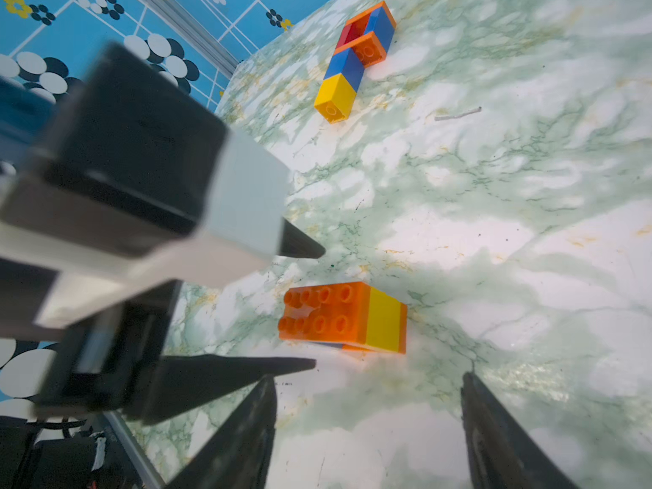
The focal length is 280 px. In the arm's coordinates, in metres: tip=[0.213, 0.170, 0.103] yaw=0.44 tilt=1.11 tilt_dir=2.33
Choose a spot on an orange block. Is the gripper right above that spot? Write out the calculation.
Orange block: at (349, 315)
Going straight down, the gripper lands at: (461, 404)
Offset right in the picture ≈ -0.038 m
Offset up in the picture ≈ 0.039 m
Picture right, in the arm's axes = (cos(yaw), sin(yaw)) = (cos(0.44), sin(0.44)) = (0.905, 0.426)
Picture up, in the arm's axes = (-sin(yaw), cos(yaw)) = (-0.426, 0.905)
Move = offset right * picture right + offset up * picture up = -0.038 * (0.905, 0.426) + 0.039 * (-0.426, 0.905) = (-0.051, 0.019) m
New position = tip + move = (0.213, 0.170) + (-0.051, 0.019) = (0.162, 0.189) m
Distance to move = sqrt((-0.051)^2 + 0.019^2) = 0.054 m
Lined up (within 0.02 m)? 0.054 >= 0.02, so no
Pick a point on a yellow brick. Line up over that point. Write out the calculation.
Yellow brick: at (337, 94)
Going straight down, the gripper lands at: (461, 404)
Offset right in the picture ≈ -0.083 m
Offset up in the picture ≈ 0.296 m
Picture right, in the arm's axes = (cos(yaw), sin(yaw)) = (cos(0.44), sin(0.44)) = (0.905, 0.426)
Picture up, in the arm's axes = (-sin(yaw), cos(yaw)) = (-0.426, 0.905)
Move = offset right * picture right + offset up * picture up = -0.083 * (0.905, 0.426) + 0.296 * (-0.426, 0.905) = (-0.201, 0.233) m
New position = tip + move = (0.213, 0.170) + (-0.201, 0.233) = (0.012, 0.403) m
Distance to move = sqrt((-0.201)^2 + 0.233^2) = 0.308 m
Lined up before the move (within 0.02 m)? 0.308 >= 0.02, so no
